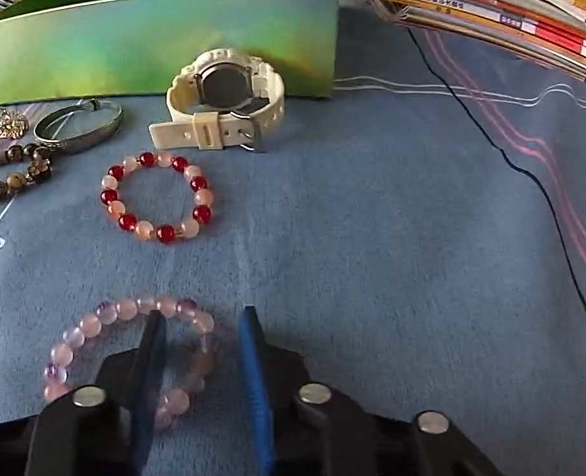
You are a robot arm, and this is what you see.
Operator: How far off is the surface at column 6, row 188 from whoever took this picture (centimeters)? Use a full sentence.
Robot: The range from the camera to the surface at column 6, row 188 is 16.8 centimetres.
Operator: Compute the norm of the vector from the surface at column 6, row 188 to the surface at column 125, row 460. In centimeters, please. Use a full sentence.
Robot: The real-world distance between the surface at column 6, row 188 and the surface at column 125, row 460 is approximately 17.6 centimetres.
Operator: Estimate how far from the lens the surface at column 60, row 50 is. In centimeters, please. Use a full sentence.
Robot: The z-distance from the camera to the surface at column 60, row 50 is 21.5 centimetres.
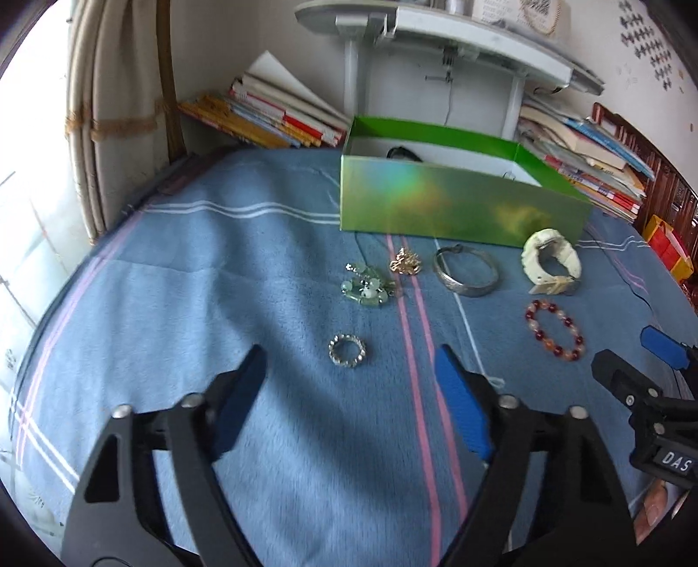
Operator: How far off is the surface at column 283, row 149 from whoever took this picture (centimeters)? Use a full sentence.
Robot: The range from the camera to the surface at column 283, row 149 is 40.9 centimetres.
Operator: Compute the norm of the vector from the surface at column 283, row 149 to the surface at column 336, row 60. In centimeters, please. Use a full sentence.
Robot: The real-world distance between the surface at column 283, row 149 and the surface at column 336, row 60 is approximately 24.6 centimetres.
Operator: Estimate how far from the lens the surface at column 359, row 482 is. In centimeters, please. Use a full sentence.
Robot: The z-distance from the camera to the surface at column 359, row 482 is 10.3 centimetres.
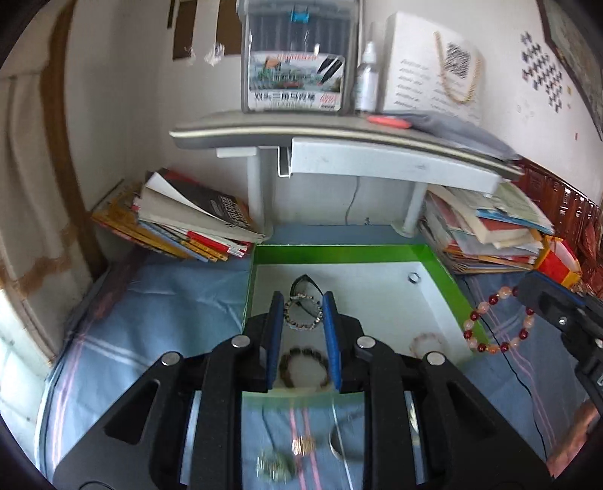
Operator: How far off is the surface at column 445, row 293 from whoever took this picture (centimeters)? Use a full sentence.
Robot: The range from the camera to the surface at column 445, row 293 is 29.0 centimetres.
Operator: Compute the norm of the vector from the surface at column 173, row 364 to the surface at column 235, row 253. In centimeters, please. Use a full sentence.
Robot: The real-world distance between the surface at column 173, row 364 and the surface at column 235, row 253 is approximately 33.4 centimetres.
Operator: Estimate how far from the lens the surface at column 181, row 301 is. In centimeters, please. Use a full sentence.
Robot: The z-distance from the camera to the surface at column 181, row 301 is 30.8 centimetres.
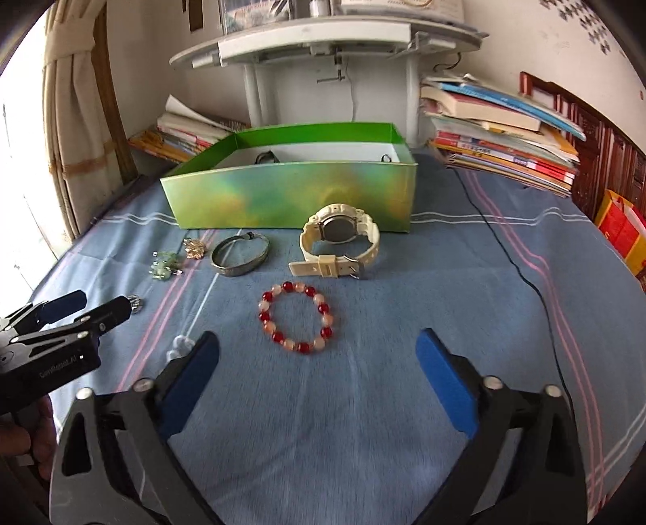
Operator: How far off is the surface at column 337, row 51 from whoever took this picture (centimeters)? Use a full sentence.
Robot: The range from the camera to the surface at column 337, row 51 is 30.1 centimetres.
Operator: Compute the norm of the vector from the surface at column 441, row 406 to the surface at column 142, row 295. In centimeters, please. Use a full sentence.
Robot: The real-world distance between the surface at column 441, row 406 and the surface at column 142, row 295 is approximately 27.0 centimetres.
Operator: Estimate how far from the lens the surface at column 441, row 406 is. In centimeters, please. Use a full sentence.
Robot: The z-distance from the camera to the surface at column 441, row 406 is 11.6 centimetres.
